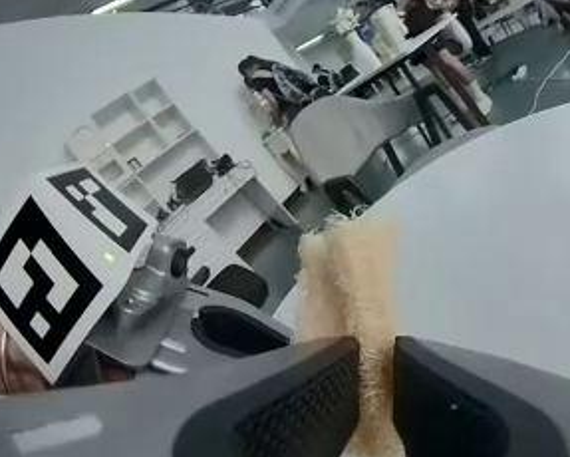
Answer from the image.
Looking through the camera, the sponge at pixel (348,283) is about 11.9 centimeters away.
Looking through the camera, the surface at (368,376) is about 10.9 centimeters away.
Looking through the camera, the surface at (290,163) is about 328.7 centimeters away.
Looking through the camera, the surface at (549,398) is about 5.0 centimeters away.
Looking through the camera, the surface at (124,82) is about 265.1 centimeters away.
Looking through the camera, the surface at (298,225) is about 274.8 centimeters away.
